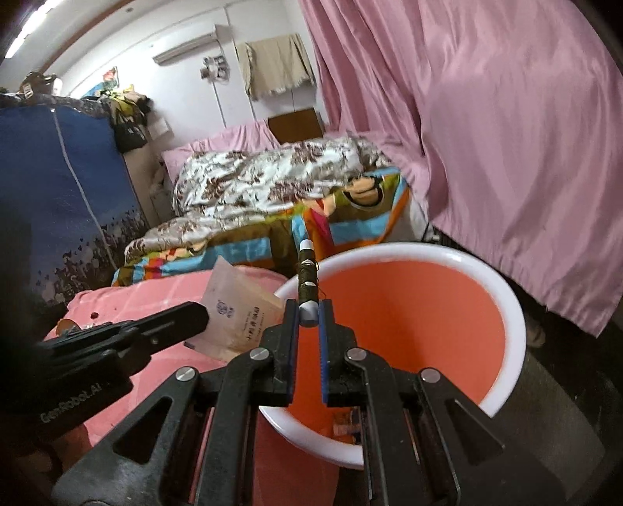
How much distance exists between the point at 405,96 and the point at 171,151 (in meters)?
2.288

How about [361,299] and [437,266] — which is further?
[361,299]

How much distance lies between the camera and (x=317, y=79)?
210.3 cm

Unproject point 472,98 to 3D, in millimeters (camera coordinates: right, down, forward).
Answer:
(304, -274, 294)

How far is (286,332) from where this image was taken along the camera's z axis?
0.303 ft

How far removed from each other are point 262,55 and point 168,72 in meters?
1.139

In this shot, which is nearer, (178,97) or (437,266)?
(437,266)

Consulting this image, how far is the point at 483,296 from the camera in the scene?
8.23 inches

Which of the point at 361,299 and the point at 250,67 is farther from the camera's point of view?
the point at 250,67

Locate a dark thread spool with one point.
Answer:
(305, 273)

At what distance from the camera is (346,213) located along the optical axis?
67.5 cm

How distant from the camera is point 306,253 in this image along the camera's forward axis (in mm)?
154

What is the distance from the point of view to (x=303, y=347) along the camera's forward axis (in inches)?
11.55

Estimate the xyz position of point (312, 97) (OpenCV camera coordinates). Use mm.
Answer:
(64, -1717, 2348)

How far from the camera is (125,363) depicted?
6.8cm

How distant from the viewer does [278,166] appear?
40.80 inches

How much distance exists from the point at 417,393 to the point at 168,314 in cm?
12.4

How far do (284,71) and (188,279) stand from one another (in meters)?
2.641
